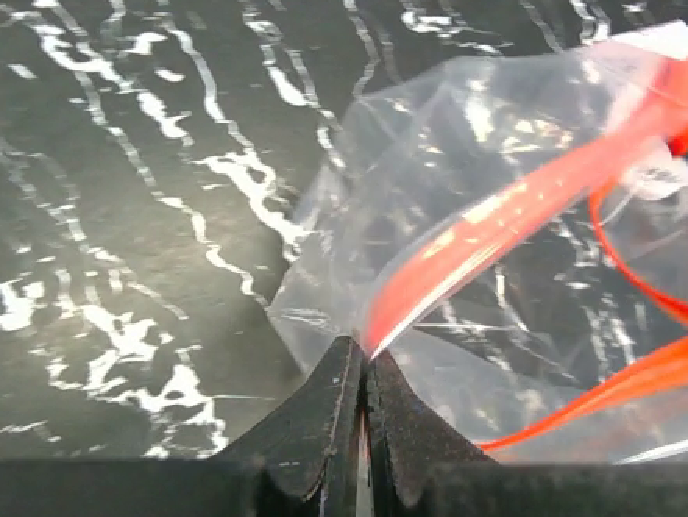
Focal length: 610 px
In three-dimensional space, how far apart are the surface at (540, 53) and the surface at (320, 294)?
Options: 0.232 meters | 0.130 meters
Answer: 0.232 meters
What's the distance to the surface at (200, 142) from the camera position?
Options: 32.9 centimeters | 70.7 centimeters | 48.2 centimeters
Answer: 32.9 centimeters
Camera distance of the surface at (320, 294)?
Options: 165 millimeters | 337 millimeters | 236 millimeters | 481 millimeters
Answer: 337 millimeters
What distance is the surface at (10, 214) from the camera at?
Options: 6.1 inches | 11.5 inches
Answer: 11.5 inches
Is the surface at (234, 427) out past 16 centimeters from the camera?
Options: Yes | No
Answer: Yes
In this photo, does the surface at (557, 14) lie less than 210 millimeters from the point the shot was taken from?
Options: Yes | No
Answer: No
